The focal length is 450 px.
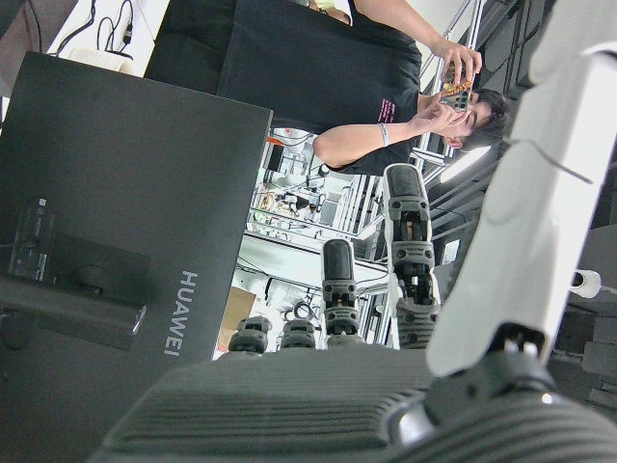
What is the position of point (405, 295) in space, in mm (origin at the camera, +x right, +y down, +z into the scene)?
(40, 25, 185)

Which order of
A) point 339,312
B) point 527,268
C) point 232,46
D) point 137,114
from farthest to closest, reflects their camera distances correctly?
point 232,46 → point 137,114 → point 339,312 → point 527,268

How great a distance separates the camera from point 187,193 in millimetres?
542

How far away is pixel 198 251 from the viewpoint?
54.5 centimetres

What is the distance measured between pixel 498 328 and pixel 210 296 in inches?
19.52

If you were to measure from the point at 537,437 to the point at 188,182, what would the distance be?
51.6 centimetres

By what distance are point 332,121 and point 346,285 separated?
3.851ft

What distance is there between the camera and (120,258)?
21.35 inches

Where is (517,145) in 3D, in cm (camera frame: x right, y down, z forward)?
(4.1, -1.8, 8.8)

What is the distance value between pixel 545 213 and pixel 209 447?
0.072m

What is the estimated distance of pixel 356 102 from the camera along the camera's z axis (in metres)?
1.346

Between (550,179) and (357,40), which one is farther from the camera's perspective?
(357,40)

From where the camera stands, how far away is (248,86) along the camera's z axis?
1312 mm

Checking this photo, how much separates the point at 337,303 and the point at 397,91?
1.259 meters

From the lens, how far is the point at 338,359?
103 millimetres

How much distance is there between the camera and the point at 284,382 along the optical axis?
0.091 metres

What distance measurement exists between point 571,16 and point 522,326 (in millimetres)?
61

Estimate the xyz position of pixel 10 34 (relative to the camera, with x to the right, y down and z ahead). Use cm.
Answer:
(-36.9, -24.7, 54.5)

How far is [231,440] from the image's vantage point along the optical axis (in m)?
0.078

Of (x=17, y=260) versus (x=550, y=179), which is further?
(x=17, y=260)

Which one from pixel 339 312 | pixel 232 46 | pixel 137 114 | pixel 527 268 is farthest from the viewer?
pixel 232 46

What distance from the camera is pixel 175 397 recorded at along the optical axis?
8.6 cm

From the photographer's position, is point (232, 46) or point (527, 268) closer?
point (527, 268)
